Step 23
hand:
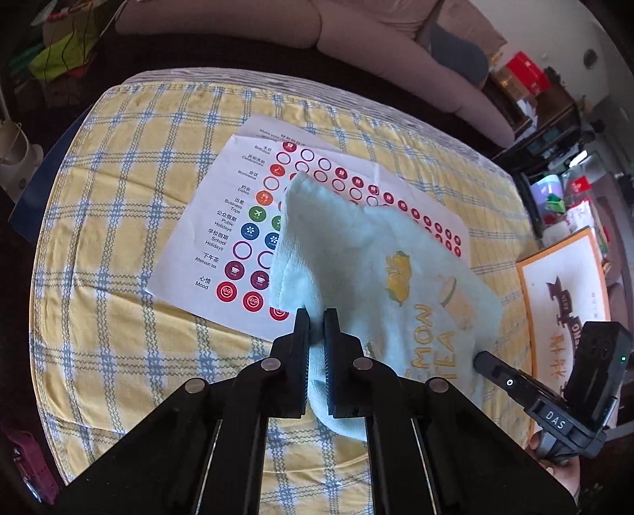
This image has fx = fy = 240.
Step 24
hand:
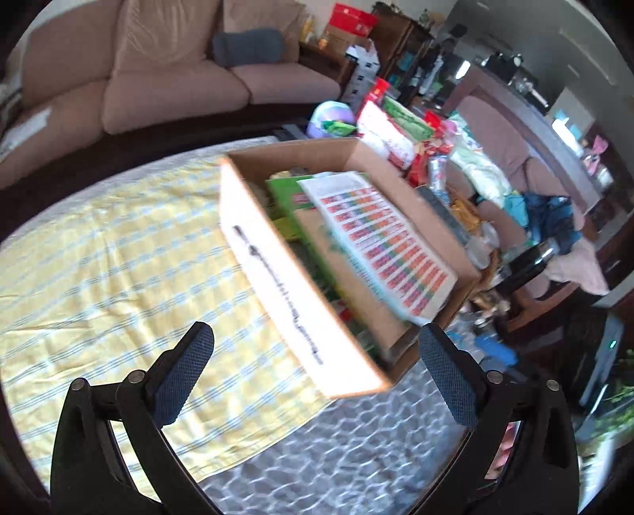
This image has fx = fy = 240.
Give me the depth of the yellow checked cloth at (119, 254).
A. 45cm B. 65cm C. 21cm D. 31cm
D
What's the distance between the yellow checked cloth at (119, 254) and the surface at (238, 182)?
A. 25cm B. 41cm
A
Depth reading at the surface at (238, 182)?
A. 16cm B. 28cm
B
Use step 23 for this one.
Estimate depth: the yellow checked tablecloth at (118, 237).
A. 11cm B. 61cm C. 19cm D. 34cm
A
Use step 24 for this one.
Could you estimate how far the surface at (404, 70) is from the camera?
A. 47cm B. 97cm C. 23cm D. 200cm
D
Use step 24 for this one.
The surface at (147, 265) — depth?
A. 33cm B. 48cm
A
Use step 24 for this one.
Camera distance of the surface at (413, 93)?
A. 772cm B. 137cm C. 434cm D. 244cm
D
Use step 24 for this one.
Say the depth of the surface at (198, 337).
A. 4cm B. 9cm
B
